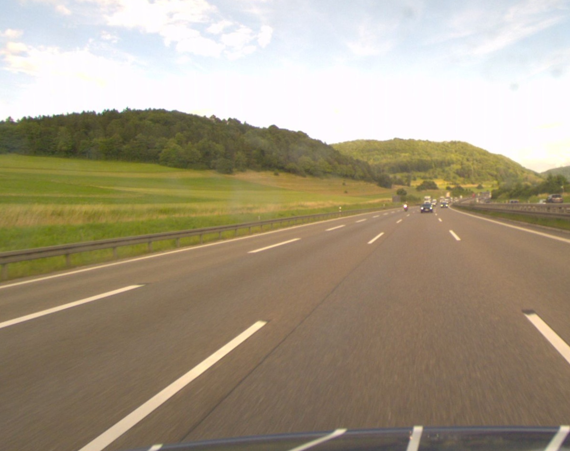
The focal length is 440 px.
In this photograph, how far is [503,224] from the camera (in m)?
25.4

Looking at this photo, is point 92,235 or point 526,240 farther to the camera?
point 92,235

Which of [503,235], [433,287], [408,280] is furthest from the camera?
[503,235]

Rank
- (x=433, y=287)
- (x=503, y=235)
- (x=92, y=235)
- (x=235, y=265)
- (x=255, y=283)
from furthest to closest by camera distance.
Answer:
1. (x=92, y=235)
2. (x=503, y=235)
3. (x=235, y=265)
4. (x=255, y=283)
5. (x=433, y=287)

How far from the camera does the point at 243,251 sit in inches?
711

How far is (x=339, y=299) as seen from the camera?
307 inches

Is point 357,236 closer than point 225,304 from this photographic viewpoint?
No

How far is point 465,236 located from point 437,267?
362 inches

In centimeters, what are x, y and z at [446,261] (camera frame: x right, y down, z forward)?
(443, 103, 1135)

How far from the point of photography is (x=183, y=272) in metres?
13.3

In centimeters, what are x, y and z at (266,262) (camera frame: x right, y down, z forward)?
(-37, 111, 1398)

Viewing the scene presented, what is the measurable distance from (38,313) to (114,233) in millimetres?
19282

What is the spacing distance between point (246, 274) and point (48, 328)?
4.62 meters

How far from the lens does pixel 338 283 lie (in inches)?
368

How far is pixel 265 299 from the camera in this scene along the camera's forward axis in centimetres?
839

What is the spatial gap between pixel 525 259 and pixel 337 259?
5.59 meters

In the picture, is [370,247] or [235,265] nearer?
[235,265]

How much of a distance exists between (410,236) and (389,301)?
43.3ft

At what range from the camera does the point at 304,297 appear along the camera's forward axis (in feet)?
27.1

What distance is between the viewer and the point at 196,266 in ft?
47.6

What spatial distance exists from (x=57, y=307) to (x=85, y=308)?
2.20ft

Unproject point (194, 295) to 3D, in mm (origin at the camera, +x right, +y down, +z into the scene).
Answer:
(-1563, 1336, 9445)

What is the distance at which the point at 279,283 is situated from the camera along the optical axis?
10066 mm
